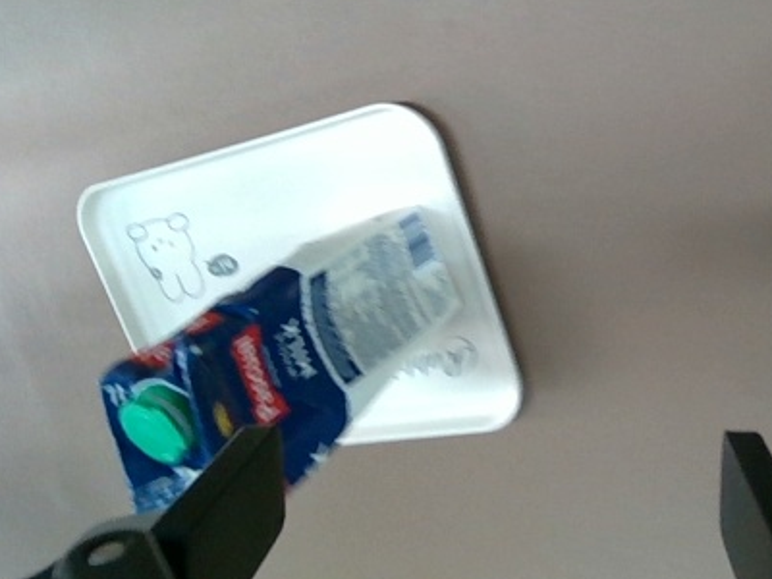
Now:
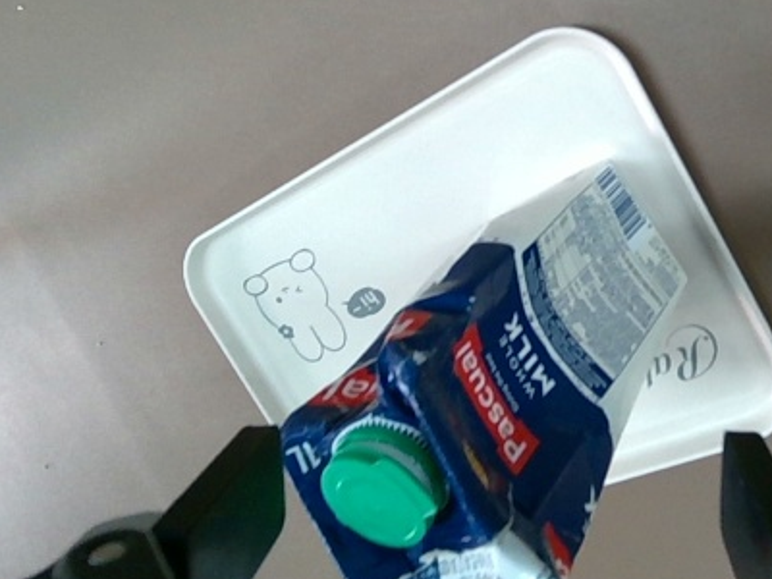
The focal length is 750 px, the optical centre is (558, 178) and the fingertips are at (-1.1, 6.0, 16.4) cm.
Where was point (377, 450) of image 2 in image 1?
[157, 402]
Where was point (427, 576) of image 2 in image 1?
[178, 481]
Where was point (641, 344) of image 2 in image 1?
[397, 350]
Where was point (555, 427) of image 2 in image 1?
[305, 401]
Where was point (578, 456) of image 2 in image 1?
[315, 423]
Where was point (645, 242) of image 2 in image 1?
[430, 273]
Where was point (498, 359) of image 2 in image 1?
[272, 349]
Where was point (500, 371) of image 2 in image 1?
[272, 357]
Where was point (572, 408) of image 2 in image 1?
[322, 389]
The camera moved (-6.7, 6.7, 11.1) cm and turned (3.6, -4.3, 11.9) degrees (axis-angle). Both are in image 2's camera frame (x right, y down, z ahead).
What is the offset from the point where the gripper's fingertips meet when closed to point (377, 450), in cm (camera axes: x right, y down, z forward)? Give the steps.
Match in image 1: (157, 402)
Lens distortion: small
Corrected for the turn = (157, 402) rotated by (-3.6, 4.3, -11.9) degrees = (276, 518)
Shift in x = 276 − 377 = -101 px
Pixels from centre = 276 − 558 = -282 px
Depth = (focal length × move right − pixels from centre × move ahead) ÷ shift = (750 × (-6.7) − (-282) × 11.1) ÷ (-101) = (-5025 − (-3130.2)) ÷ (-101) = -1894.8 ÷ (-101) = 18.8 cm
Right of the camera = (x − centre x) × depth ÷ focal length = (377 − 558) × 18.8 ÷ 750 = -4.5 cm
Down from the camera = (y − centre y) × depth ÷ focal length = (450 − 178) × 18.8 ÷ 750 = 6.8 cm
From the fingertips = (right, down, depth) − fingertips = (-4.5, 6.8, 18.8) − (-1.1, 6.0, 16.4) = (-3.4, 0.8, 2.4) cm
Between the fingers? no
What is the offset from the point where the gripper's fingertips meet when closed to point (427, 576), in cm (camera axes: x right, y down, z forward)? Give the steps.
Match in image 1: (178, 481)
Lens distortion: small
Corrected for the turn = (178, 481) rotated by (-3.6, 4.3, -11.9) degrees = (310, 593)
Shift in x = 310 − 427 = -117 px
Pixels from centre = 310 − 558 = -248 px
Depth = (focal length × move right − pixels from centre × move ahead) ÷ shift = (750 × (-6.7) − (-248) × 11.1) ÷ (-117) = (-5025 − (-2752.8)) ÷ (-117) = -2272.2 ÷ (-117) = 19.4 cm
Right of the camera = (x − centre x) × depth ÷ focal length = (427 − 558) × 19.4 ÷ 750 = -3.4 cm
Down from the camera = (y − centre y) × depth ÷ focal length = (576 − 178) × 19.4 ÷ 750 = 10.3 cm
From the fingertips = (right, down, depth) − fingertips = (-3.4, 10.3, 19.4) − (-1.1, 6.0, 16.4) = (-2.3, 4.3, 3.0) cm
Between the fingers? no
